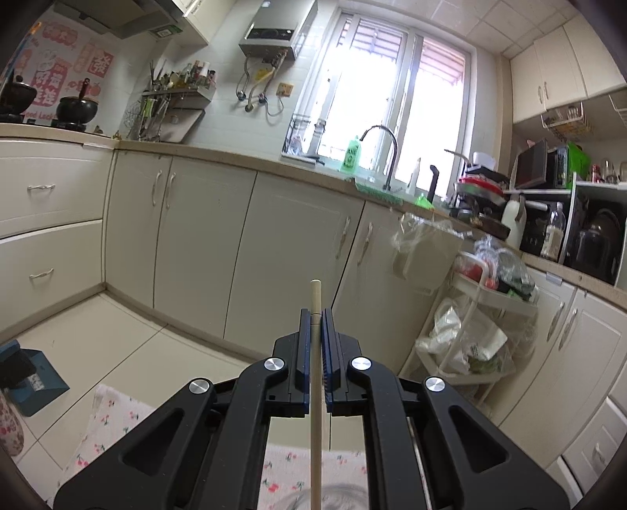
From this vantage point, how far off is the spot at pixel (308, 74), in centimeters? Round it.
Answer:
It's about 116cm away.
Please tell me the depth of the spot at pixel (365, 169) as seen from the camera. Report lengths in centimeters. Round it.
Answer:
Its depth is about 135cm.
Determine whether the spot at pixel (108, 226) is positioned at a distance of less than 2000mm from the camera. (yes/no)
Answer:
Yes
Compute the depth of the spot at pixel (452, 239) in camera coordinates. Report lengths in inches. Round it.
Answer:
Around 25in.
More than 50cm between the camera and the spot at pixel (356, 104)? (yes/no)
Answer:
Yes
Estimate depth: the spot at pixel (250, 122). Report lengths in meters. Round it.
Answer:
Roughly 1.23m.
